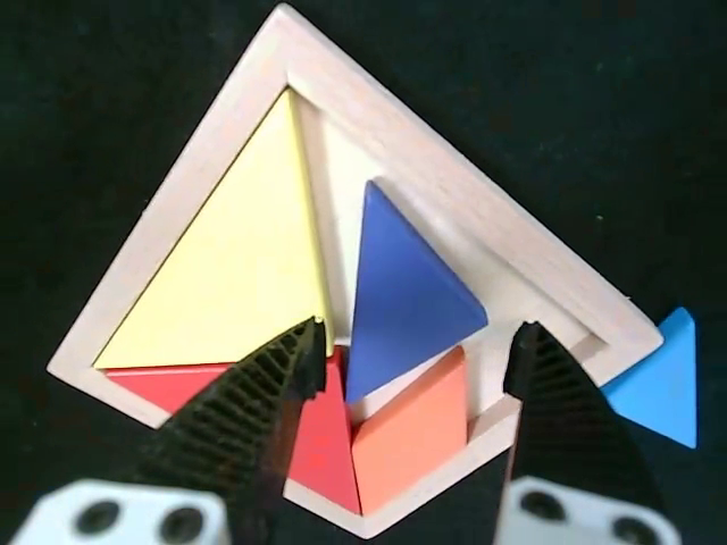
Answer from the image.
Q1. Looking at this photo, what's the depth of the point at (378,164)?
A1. Approx. 11.9 cm.

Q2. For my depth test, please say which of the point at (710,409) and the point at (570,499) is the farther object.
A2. The point at (710,409).

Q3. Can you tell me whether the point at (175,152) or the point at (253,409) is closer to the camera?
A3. The point at (253,409).

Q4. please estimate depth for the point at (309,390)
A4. Approx. 12.2 cm.

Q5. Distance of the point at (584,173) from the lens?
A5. Approx. 11.9 cm.

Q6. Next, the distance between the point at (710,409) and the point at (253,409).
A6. Approx. 13.6 cm.

